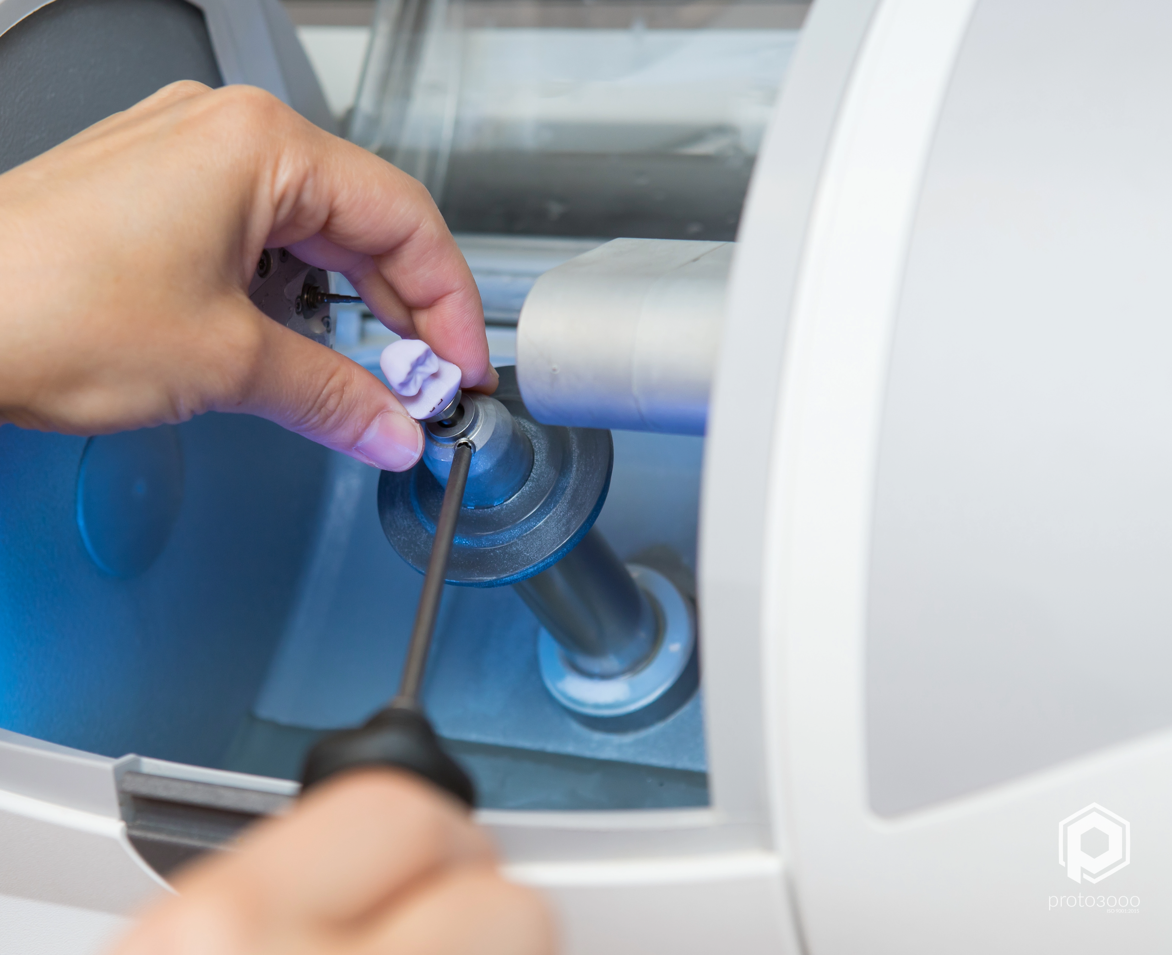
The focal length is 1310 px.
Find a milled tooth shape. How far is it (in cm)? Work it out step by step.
Pixel: (419, 376)
Opposite edges: (388, 344), (444, 403)
Size in pixels = sqrt((444 - 388)**2 + (403 - 344)**2) = 81 px
Real size ~ 2.4 cm
Distance = focal length * real size / size in pixels = 1310 * 2.4 / 81 = 38.8 cm
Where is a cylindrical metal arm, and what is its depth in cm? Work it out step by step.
Pixel: (625, 335)
Opposite edges: (526, 401), (730, 263)
Size in pixels = sqrt((730 - 526)**2 + (401 - 263)**2) = 246 px
Real size ~ 6.7 cm
Distance = focal length * real size / size in pixels = 1310 * 6.7 / 246 = 35.7 cm
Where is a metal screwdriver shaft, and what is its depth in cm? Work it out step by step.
Pixel: (407, 715)
Opposite edges: (386, 764), (470, 444)
Size in pixels = sqrt((470 - 386)**2 + (764 - 444)**2) = 331 px
Real size ~ 6.9 cm
Distance = focal length * real size / size in pixels = 1310 * 6.9 / 331 = 27.3 cm
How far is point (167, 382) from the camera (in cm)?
37.4
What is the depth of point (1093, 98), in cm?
33.2
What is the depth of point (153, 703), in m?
0.504
